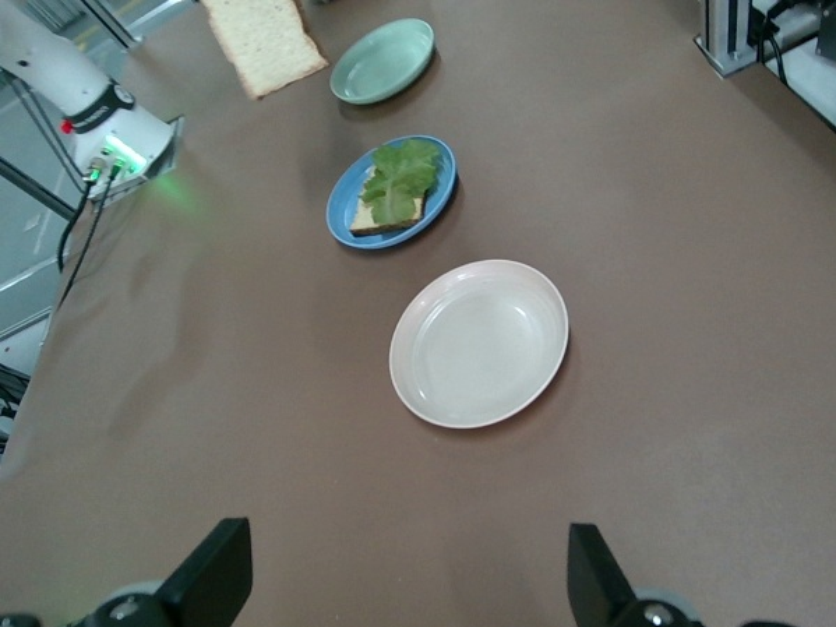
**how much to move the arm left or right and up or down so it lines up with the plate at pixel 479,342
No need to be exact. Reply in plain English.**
The sideways and vertical offset from the gripper's axis to the plate at pixel 479,342 is 46 millimeters to the right and 6 millimeters up.

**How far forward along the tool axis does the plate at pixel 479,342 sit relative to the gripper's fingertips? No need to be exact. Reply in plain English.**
Moving straight along its axis, the tool tip reaches the level of the plate at pixel 479,342 after 418 millimeters.

